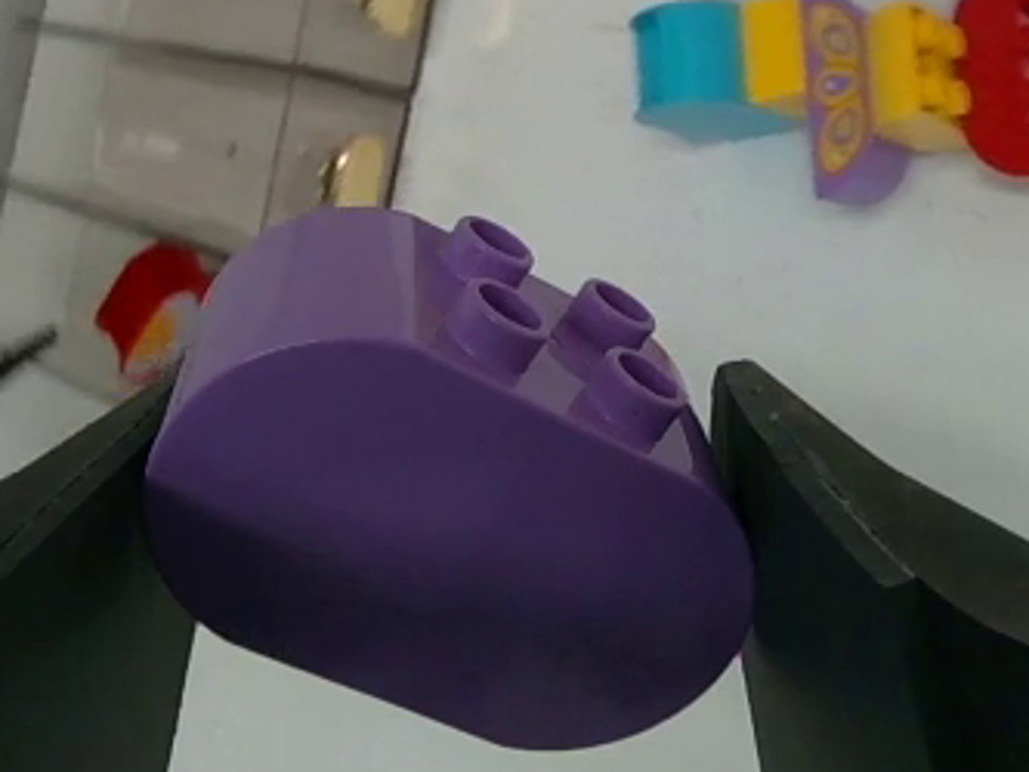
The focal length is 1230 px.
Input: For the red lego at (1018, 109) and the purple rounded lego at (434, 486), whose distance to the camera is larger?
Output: the red lego
